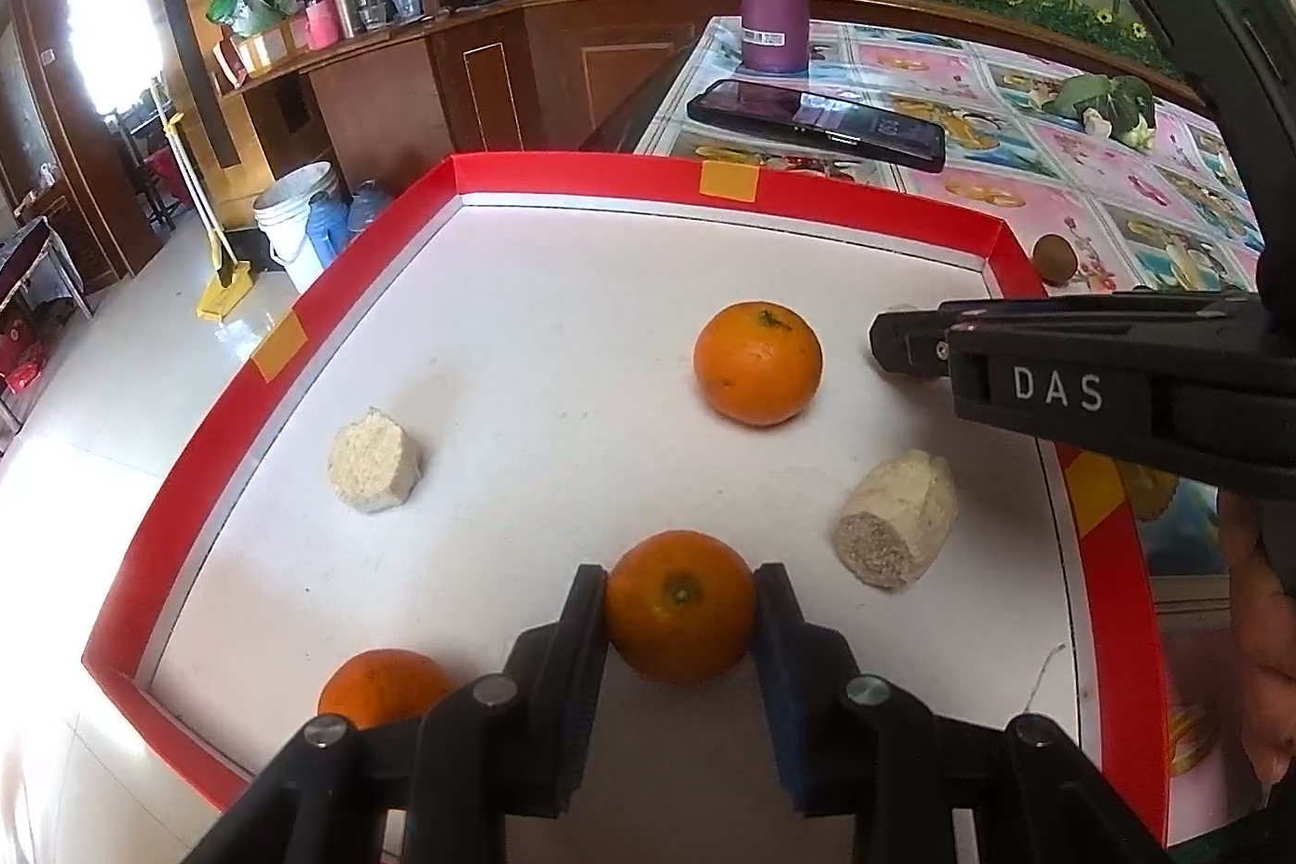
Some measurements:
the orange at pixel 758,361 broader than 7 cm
Nope.
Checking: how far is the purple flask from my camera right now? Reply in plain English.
The purple flask sits about 39.6 cm away.
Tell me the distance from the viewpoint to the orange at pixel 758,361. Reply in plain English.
That's 14.3 cm.
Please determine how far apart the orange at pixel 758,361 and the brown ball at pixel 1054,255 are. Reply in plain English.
They're about 18.9 cm apart.
